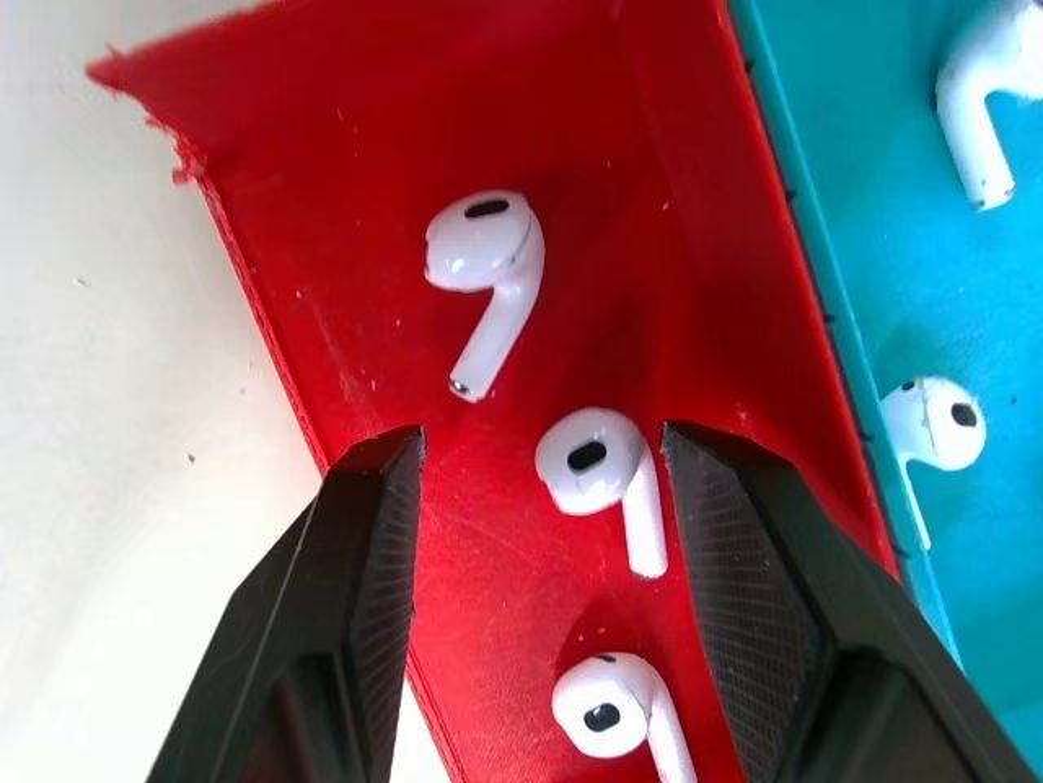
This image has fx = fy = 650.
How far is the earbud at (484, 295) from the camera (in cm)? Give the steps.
Physical size ≈ 3.3 cm
Opposite edges: (484, 193), (484, 395)
Size in pixels = 395 - 193 = 202 px
Depth = focal length × physical size / size in pixels = 650 × 3.3 / 202 = 10.6 cm
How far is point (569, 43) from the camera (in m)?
0.107
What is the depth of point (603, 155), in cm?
11.0
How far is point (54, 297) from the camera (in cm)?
11.3
